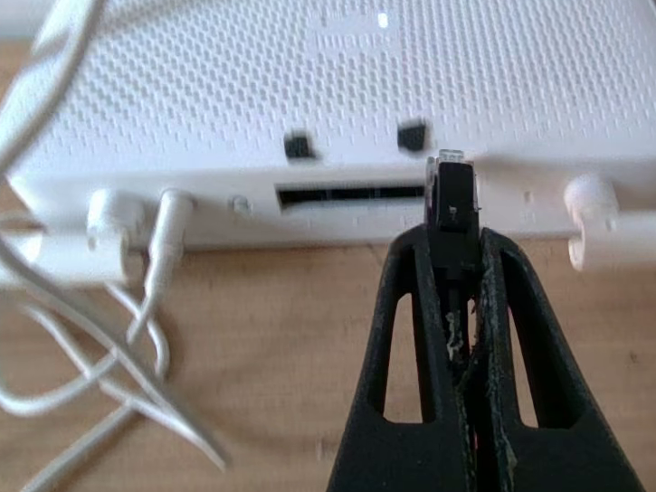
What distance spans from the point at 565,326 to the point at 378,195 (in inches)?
2.44

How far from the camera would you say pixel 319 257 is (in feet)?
0.57

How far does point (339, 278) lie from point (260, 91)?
56 millimetres

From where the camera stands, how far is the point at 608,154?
0.472ft

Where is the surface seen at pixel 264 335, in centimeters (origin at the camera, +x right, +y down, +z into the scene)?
(-1.6, 2.4, 16.0)

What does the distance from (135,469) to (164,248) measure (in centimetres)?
5.3

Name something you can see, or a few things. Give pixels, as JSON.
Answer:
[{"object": "ethernet cable", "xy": [450, 156]}]

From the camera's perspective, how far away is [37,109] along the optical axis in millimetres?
169

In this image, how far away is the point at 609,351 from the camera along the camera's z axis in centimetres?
14.7

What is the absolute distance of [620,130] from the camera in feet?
0.48

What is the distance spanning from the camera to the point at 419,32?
171 millimetres

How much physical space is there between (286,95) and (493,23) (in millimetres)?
63

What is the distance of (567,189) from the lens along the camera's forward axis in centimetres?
15.1

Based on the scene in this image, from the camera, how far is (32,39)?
0.26 m

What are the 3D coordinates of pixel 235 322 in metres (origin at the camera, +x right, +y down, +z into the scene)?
(-0.024, 0.021, 0.164)
